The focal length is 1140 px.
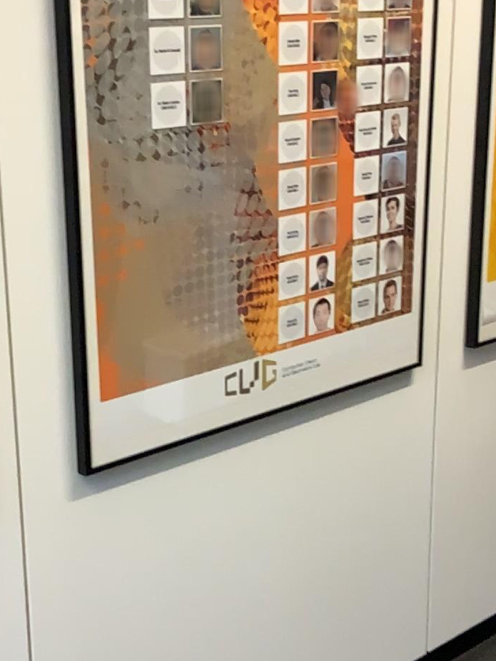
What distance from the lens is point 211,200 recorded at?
79.6 inches

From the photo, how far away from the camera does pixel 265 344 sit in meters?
2.19

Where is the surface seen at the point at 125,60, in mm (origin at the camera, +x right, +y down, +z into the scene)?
(-198, -438, 1836)

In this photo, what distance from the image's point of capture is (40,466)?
1.90m

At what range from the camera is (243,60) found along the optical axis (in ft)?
6.59

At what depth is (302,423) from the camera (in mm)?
2329

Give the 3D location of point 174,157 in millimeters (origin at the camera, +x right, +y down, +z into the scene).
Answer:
(-127, -297, 1943)

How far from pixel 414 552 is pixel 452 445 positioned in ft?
0.88

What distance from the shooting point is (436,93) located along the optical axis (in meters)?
2.43

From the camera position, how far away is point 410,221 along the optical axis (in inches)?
96.8

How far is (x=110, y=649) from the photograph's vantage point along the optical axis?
6.91 feet

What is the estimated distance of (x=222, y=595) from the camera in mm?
2286

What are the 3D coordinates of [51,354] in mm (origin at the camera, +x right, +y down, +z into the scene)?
(-327, 40, 1873)
